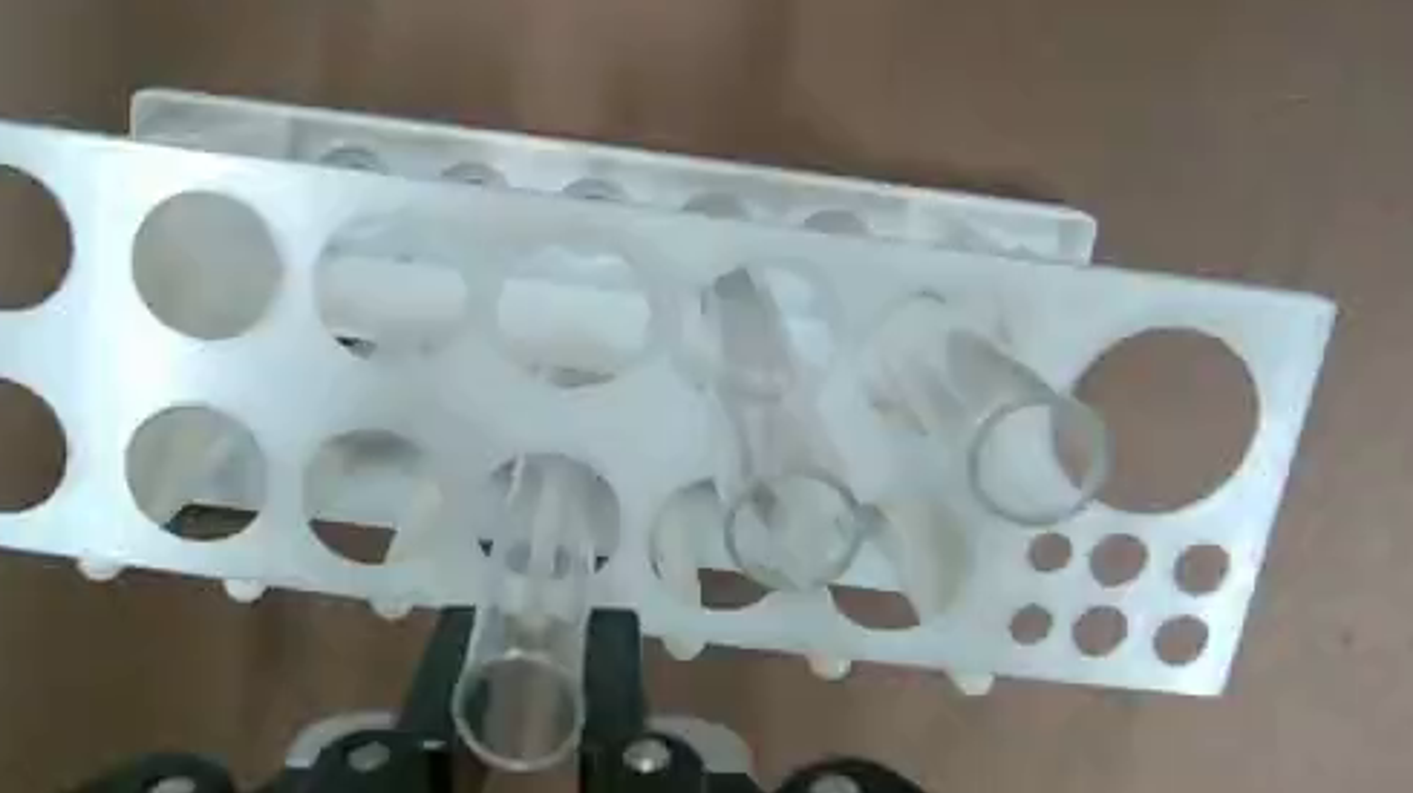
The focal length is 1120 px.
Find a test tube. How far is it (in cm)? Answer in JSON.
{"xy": [517, 707], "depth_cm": 13.0}
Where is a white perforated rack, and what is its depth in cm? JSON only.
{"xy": [402, 284], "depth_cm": 17.7}
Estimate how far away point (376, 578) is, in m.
0.18
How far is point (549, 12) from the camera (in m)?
0.25
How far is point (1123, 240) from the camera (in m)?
0.26
